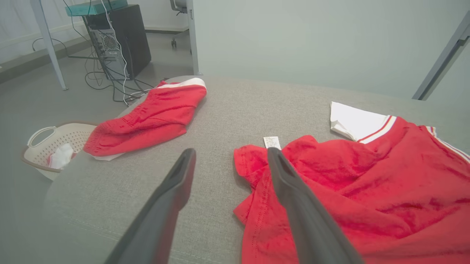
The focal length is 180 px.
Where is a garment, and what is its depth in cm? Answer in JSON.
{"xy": [157, 121], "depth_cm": 30.8}
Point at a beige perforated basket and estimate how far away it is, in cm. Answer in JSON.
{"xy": [72, 132], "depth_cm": 75.1}
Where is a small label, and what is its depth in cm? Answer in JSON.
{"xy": [271, 140], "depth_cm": 31.5}
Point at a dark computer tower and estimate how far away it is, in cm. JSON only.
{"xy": [125, 15], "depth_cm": 125.7}
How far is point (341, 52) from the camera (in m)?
0.703
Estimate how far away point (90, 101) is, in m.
1.201
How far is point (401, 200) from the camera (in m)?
0.224
